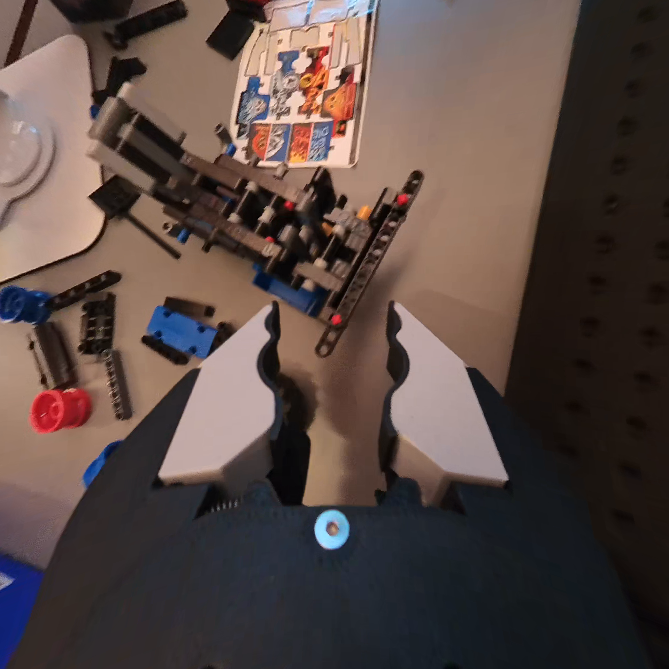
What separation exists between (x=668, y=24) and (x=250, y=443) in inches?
11.08

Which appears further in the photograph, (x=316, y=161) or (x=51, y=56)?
(x=51, y=56)

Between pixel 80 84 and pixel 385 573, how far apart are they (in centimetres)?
42.1

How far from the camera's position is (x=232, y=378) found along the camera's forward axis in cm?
8.7

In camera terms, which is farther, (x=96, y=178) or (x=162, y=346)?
(x=96, y=178)

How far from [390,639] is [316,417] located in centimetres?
14.7

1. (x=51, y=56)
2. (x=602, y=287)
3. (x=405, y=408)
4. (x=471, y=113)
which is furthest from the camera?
(x=51, y=56)

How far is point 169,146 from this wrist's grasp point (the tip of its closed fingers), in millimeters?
128

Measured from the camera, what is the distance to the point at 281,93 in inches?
8.55

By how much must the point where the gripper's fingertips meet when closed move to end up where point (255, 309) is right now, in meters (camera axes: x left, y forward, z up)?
(0.056, 0.049, 0.002)

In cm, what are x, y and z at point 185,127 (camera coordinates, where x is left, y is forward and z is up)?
(12.3, 23.3, 17.2)

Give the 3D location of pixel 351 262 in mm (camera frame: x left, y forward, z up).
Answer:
(-9, 148, 38)

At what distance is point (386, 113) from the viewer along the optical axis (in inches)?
7.75

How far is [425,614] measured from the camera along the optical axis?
0.040m

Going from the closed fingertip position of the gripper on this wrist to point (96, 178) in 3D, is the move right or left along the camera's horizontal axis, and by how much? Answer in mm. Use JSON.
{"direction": "left", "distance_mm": 206}

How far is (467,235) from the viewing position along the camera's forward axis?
0.176m

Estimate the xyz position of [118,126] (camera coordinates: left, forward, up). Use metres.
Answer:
(0.112, 0.146, 0.108)

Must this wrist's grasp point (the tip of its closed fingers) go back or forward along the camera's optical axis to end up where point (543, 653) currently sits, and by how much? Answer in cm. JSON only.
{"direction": "back", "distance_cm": 11.5}

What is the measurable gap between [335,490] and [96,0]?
0.452 meters

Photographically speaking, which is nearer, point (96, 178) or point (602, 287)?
point (602, 287)

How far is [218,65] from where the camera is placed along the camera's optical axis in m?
0.233

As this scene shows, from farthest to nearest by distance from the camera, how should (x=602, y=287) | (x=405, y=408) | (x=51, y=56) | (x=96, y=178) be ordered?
(x=51, y=56), (x=96, y=178), (x=602, y=287), (x=405, y=408)

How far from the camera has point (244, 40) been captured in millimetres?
229

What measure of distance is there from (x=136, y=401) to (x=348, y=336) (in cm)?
16.9

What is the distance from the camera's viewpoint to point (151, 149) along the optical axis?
15.2 centimetres

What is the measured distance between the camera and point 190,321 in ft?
0.662

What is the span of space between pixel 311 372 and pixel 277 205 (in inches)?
4.06
